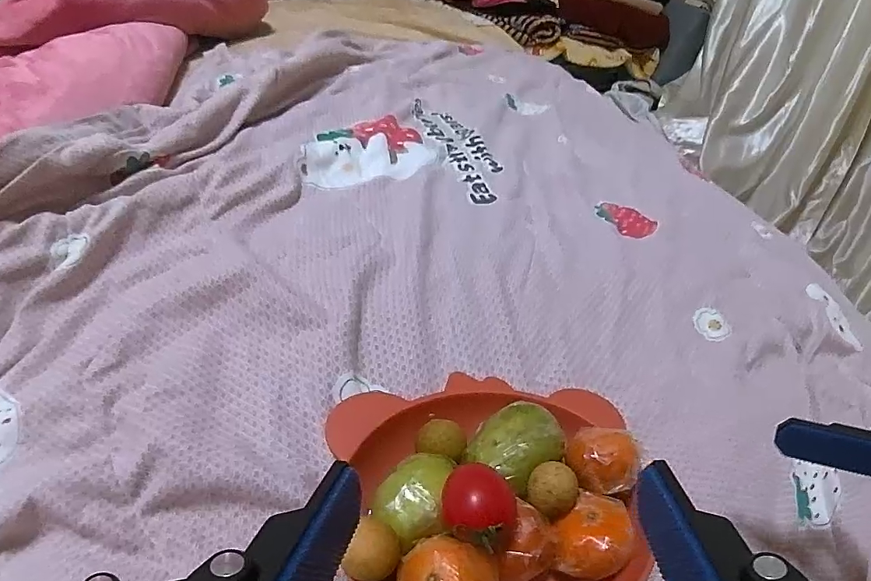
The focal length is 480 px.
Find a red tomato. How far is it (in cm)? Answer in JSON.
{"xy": [477, 499], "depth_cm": 17.0}
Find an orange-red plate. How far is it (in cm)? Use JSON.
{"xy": [373, 429], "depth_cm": 21.9}
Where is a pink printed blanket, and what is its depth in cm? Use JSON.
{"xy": [144, 306], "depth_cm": 22.2}
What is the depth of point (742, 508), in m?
0.242
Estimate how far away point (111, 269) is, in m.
0.241
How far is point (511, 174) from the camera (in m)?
0.442
